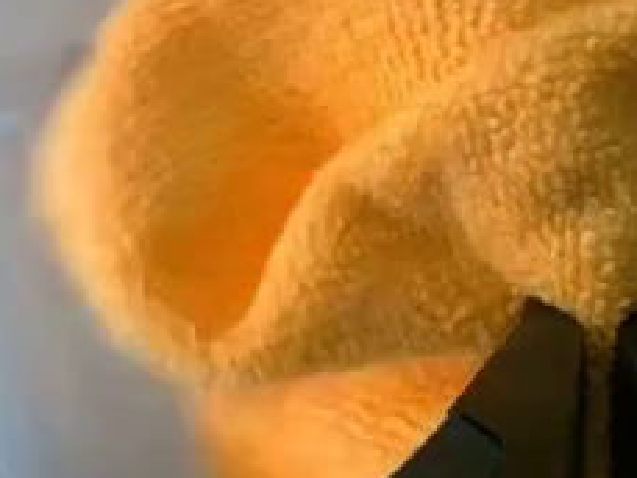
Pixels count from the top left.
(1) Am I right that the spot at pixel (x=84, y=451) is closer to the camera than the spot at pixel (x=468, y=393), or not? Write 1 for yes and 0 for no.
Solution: 0
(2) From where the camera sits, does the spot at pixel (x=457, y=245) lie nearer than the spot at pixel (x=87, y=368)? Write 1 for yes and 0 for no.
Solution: 1
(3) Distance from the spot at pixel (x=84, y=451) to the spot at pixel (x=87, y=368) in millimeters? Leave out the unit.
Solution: 34
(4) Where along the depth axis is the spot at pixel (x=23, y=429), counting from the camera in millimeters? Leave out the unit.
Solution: 363
